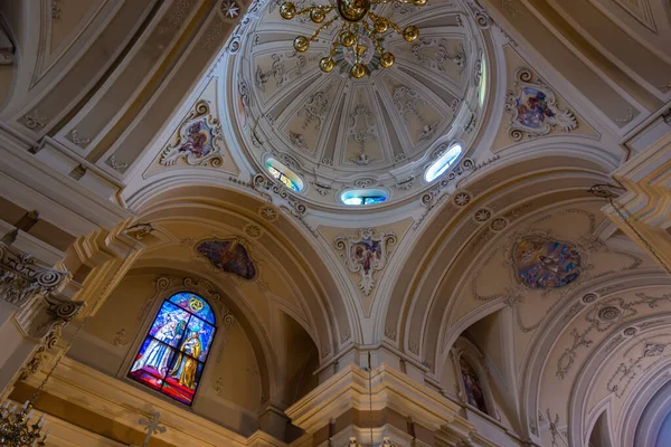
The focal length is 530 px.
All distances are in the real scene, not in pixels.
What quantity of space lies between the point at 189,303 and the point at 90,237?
5.15m

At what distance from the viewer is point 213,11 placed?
771 centimetres

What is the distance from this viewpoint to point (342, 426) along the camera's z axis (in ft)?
28.0

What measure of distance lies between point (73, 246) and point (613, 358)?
1241 cm

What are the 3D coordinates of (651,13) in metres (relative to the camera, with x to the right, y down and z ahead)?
(4.15, -2.76, 6.93)

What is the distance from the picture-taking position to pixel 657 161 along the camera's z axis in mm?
6246

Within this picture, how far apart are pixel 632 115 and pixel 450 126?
566 cm

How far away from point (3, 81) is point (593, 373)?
13.4m

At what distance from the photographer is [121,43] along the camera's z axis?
7328 mm

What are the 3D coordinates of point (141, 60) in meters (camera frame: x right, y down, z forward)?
(-2.72, -2.28, 7.40)

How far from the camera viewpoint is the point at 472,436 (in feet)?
33.5

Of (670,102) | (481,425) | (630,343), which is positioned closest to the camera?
(670,102)

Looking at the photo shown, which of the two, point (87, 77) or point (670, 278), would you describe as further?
point (670, 278)

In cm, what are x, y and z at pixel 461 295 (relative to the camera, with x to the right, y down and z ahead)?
(268, 153, 1121)

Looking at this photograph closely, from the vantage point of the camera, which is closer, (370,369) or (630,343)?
(370,369)

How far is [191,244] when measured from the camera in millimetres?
11023

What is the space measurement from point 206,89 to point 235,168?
5.10ft

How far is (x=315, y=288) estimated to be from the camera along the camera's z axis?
10.8 metres

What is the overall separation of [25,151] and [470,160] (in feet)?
24.9

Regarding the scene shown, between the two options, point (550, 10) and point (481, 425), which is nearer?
point (550, 10)

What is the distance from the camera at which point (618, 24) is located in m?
7.13

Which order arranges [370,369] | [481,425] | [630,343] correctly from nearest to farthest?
1. [370,369]
2. [481,425]
3. [630,343]

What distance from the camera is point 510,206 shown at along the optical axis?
1032 cm
